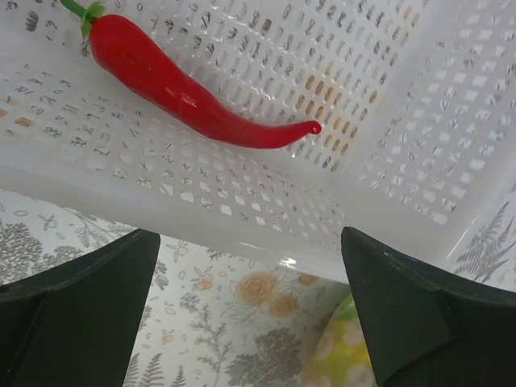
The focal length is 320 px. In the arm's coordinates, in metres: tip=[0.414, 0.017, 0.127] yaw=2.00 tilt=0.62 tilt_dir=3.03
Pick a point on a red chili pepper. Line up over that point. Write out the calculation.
Red chili pepper: pixel (122, 48)
Going straight down, the gripper lands at: (241, 224)
Offset right in the image ~ -0.046 m
Offset up in the image ~ 0.085 m
Image right, in the arm's axes = (cos(yaw), sin(yaw)) = (cos(2.00), sin(2.00)) = (-0.416, 0.909)
Image up, in the arm's axes = (-sin(yaw), cos(yaw)) = (-0.909, -0.416)
Move = offset right * image right + offset up * image up = -0.046 * (-0.416, 0.909) + 0.085 * (-0.909, -0.416) = (-0.058, -0.077) m
Goal = tip + move = (0.414, 0.017) + (-0.058, -0.077) = (0.356, -0.060) m
Distance to move = sqrt((-0.058)**2 + (-0.077)**2) = 0.096 m
Lined up to begin with (within 0.02 m)? 0.096 >= 0.02, so no
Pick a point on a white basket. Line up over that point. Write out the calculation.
White basket: pixel (405, 80)
Going straight down, the gripper lands at: (241, 224)
Offset right in the image ~ 0.168 m
Offset up in the image ~ 0.069 m
Image right, in the arm's axes = (cos(yaw), sin(yaw)) = (cos(2.00), sin(2.00)) = (-0.416, 0.909)
Image up, in the arm's axes = (-sin(yaw), cos(yaw)) = (-0.909, -0.416)
Move = offset right * image right + offset up * image up = 0.168 * (-0.416, 0.909) + 0.069 * (-0.909, -0.416) = (-0.133, 0.124) m
Goal = tip + move = (0.414, 0.017) + (-0.133, 0.124) = (0.281, 0.141) m
Distance to move = sqrt((-0.133)**2 + 0.124**2) = 0.182 m
Lined up to begin with (within 0.02 m)? 0.182 >= 0.02, so no
